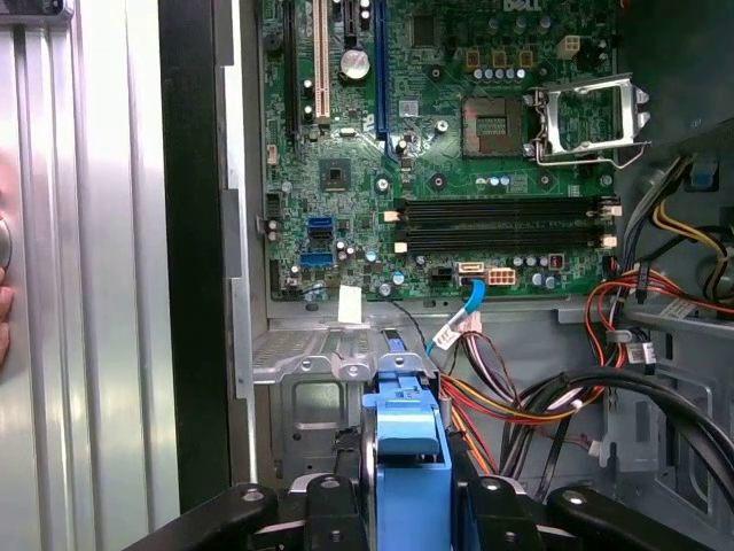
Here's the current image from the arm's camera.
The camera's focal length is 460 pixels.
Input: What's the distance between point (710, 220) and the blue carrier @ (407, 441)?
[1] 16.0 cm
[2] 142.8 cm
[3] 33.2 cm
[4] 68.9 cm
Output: 3
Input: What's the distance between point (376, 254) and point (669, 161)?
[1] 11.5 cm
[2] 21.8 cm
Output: 2
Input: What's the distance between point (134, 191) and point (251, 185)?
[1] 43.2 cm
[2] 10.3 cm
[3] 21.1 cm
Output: 2
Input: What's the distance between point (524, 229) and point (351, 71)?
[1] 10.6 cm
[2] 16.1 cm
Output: 2
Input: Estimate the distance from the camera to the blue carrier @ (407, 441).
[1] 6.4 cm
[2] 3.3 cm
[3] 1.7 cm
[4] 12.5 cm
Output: 4
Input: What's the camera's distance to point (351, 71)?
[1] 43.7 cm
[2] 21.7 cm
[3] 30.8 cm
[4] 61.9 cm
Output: 3
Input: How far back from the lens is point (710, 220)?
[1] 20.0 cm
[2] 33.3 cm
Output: 2
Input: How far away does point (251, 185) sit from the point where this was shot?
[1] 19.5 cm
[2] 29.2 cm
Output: 2
